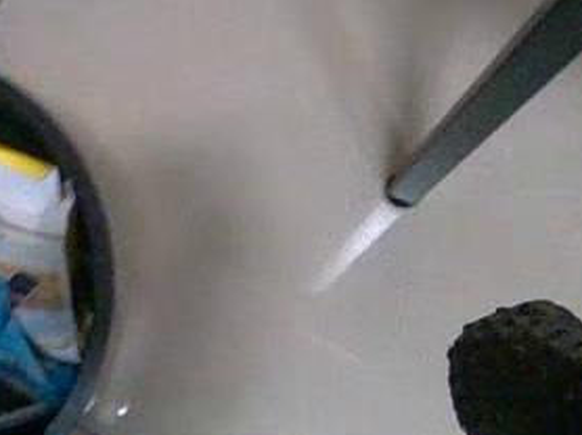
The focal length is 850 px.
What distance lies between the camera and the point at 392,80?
650 millimetres

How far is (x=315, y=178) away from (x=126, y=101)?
6.12 inches

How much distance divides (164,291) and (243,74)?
17.7 cm

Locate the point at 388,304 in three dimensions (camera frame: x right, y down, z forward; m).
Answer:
(0.068, 0.063, 0.621)

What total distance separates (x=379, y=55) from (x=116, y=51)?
0.657 ft

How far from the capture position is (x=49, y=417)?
504 mm

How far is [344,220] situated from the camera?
2.069 ft

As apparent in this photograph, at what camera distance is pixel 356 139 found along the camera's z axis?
64.1 cm

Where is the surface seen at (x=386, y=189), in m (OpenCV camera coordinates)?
(0.068, -0.020, 0.637)

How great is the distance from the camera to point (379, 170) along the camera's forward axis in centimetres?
63.9

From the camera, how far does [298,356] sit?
608mm

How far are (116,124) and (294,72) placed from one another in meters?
0.141

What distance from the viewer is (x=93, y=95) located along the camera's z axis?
0.639m

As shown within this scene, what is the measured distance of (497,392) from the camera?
99mm

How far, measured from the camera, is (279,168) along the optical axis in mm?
634

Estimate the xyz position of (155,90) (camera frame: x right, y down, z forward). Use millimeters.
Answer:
(-104, -97, 641)

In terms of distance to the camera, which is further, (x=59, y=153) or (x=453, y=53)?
(x=453, y=53)

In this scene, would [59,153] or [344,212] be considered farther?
[344,212]

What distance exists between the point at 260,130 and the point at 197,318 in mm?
149

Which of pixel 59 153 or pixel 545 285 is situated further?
pixel 545 285

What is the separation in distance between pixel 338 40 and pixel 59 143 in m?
0.313
